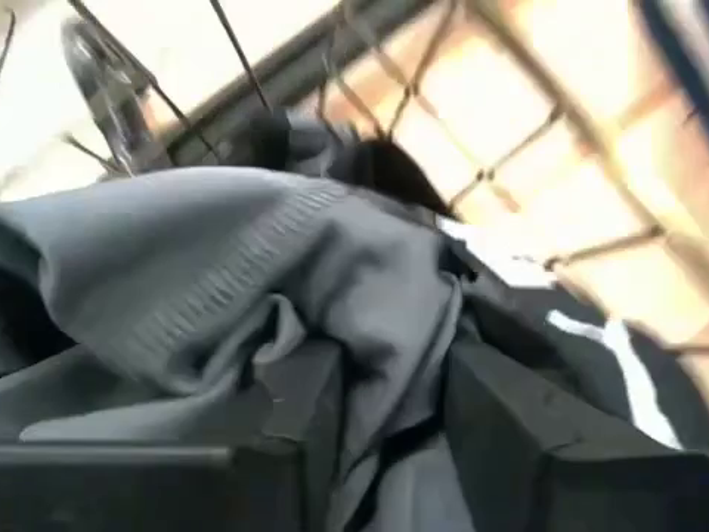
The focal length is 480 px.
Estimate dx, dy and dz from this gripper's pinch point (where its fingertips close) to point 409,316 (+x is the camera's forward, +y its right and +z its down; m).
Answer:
(-0.018, 0.002, -0.010)

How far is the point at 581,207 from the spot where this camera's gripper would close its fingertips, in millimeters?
137

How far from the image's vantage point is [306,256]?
0.093 metres

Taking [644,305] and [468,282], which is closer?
[468,282]

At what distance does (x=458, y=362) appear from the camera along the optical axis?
0.087 metres

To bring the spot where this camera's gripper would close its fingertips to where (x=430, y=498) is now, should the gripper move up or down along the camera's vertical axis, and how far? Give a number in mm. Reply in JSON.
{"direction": "down", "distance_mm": 23}

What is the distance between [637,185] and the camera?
0.204m

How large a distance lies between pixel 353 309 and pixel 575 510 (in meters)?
0.050

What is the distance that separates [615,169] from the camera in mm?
205

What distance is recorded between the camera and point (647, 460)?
0.042 m

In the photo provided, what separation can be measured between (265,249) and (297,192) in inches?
0.51

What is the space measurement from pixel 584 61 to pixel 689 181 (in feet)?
0.223

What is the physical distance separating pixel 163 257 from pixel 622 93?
20.3cm

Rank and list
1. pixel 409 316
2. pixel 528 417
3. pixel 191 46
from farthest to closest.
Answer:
pixel 191 46 → pixel 409 316 → pixel 528 417

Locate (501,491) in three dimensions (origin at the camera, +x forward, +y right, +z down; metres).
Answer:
(0.071, 0.022, 0.033)

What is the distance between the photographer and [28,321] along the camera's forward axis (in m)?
0.107

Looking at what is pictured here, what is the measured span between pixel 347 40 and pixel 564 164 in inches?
4.22

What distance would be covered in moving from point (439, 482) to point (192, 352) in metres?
0.053

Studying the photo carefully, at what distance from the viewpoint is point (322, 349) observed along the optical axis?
3.44 inches

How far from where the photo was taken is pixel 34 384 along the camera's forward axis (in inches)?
3.93

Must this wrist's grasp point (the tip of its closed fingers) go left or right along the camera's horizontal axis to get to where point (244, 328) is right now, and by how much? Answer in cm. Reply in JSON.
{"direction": "left", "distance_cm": 3.0}

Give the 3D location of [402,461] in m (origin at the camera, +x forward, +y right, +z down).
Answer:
(0.091, 0.009, 0.038)

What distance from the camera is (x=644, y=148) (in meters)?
0.205

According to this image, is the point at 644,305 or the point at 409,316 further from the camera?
the point at 644,305

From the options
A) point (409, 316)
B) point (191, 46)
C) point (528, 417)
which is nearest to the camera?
point (528, 417)

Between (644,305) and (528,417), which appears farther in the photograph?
(644,305)

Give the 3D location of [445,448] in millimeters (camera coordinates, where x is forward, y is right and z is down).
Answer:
(92, 18, 35)
